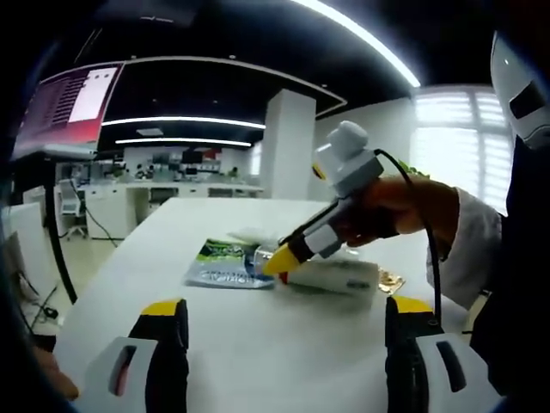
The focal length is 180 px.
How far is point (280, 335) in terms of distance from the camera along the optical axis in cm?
14.2

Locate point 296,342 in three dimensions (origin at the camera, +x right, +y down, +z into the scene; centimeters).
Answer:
(1.1, 11.0, 13.3)

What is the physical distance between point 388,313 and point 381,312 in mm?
121

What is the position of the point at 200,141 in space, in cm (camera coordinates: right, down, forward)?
(-252.6, -232.1, 480.2)

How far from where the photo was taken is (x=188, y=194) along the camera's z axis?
2.099 metres

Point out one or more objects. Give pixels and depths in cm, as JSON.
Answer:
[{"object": "sachet", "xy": [225, 265], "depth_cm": 25.5}, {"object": "gold foil packet", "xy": [388, 282], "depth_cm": 23.7}, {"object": "white tube", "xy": [331, 274], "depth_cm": 20.6}, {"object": "white table", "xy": [258, 344], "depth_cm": 12.8}]

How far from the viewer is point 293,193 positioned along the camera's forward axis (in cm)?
305.3

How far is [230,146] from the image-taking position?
5111mm

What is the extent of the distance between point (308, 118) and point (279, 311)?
10.833 feet

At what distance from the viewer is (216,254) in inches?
11.36

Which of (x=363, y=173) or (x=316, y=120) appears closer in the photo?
(x=363, y=173)

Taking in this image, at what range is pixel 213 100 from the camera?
3.042 meters

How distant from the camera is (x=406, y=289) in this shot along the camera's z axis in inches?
8.48

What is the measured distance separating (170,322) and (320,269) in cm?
17.8

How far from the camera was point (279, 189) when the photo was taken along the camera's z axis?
2.948m

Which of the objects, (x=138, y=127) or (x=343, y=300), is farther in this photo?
(x=138, y=127)

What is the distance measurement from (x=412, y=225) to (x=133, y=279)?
353 millimetres

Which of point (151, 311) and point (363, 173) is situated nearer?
point (151, 311)
